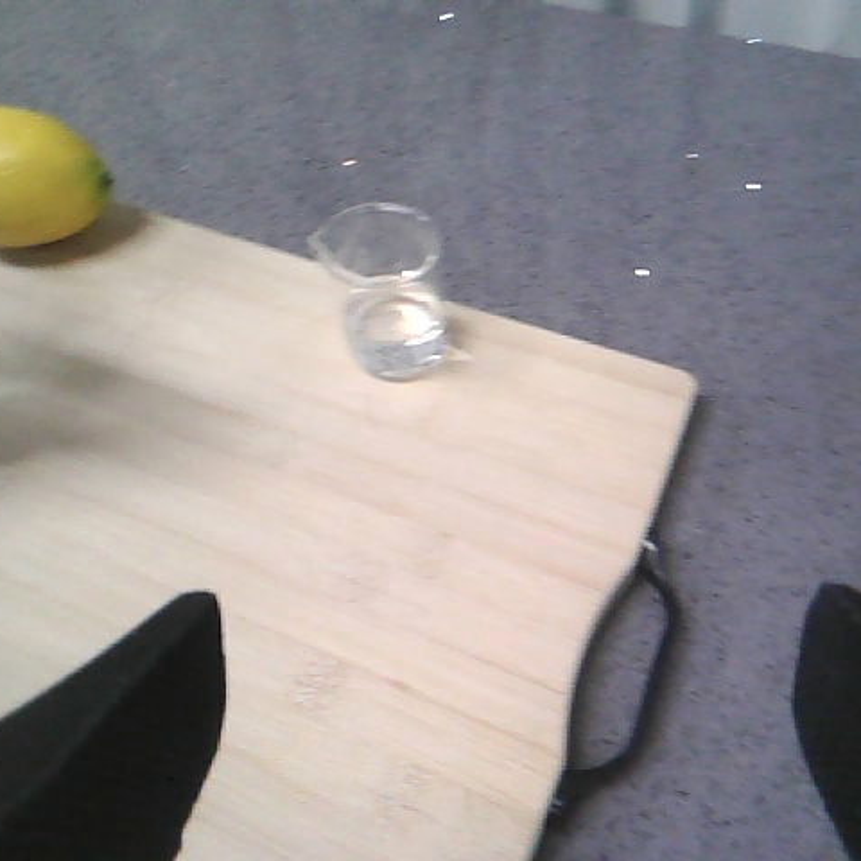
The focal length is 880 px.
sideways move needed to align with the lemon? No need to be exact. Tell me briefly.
Around 217 mm to the left.
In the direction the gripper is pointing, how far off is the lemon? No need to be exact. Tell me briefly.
Close to 307 mm.
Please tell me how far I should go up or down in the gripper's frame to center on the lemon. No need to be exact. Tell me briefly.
A correction of 29 mm up.
